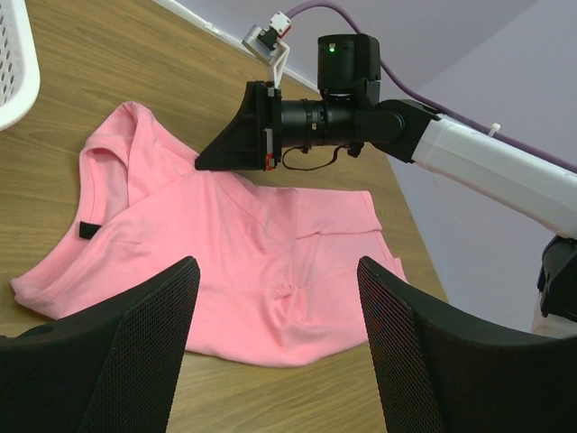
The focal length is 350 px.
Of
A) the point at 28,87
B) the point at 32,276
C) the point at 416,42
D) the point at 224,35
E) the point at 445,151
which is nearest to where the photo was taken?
the point at 28,87

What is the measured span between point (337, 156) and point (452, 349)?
68.8cm

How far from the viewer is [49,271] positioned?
0.892 feet

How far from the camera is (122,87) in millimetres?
413

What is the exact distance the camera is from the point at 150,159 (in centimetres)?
38.9

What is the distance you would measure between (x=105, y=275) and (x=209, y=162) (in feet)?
0.610

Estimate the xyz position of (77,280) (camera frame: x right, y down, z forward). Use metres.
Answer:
(-0.167, 0.046, 0.273)

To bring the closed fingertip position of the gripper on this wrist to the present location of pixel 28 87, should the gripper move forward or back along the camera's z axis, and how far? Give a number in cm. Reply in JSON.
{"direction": "forward", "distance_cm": 8.5}

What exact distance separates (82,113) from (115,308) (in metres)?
0.347

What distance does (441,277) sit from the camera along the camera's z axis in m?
0.835

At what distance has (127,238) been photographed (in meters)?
0.330

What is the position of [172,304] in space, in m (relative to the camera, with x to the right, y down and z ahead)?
(-0.040, 0.028, 0.118)

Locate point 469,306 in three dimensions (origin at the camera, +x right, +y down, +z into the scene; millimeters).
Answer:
(402, 191, 791)

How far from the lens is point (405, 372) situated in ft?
0.297

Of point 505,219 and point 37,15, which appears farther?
point 505,219

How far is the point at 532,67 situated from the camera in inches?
30.34

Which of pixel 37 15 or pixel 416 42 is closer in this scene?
pixel 37 15

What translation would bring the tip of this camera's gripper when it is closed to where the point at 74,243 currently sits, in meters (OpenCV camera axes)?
(-0.178, 0.002, 0.148)

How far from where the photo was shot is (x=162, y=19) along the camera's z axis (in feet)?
1.746

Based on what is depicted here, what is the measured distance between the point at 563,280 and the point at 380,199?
472 mm

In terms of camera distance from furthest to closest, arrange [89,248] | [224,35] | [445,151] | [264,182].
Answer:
[224,35]
[264,182]
[445,151]
[89,248]

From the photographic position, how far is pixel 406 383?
0.295 ft

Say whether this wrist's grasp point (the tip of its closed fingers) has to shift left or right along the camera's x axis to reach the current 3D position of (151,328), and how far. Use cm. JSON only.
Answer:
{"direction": "left", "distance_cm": 3.4}

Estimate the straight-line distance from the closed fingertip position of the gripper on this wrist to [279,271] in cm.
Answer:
31.2

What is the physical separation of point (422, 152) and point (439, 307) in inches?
12.67

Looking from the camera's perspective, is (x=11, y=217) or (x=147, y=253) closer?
(x=11, y=217)

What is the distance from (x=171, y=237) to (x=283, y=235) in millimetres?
167
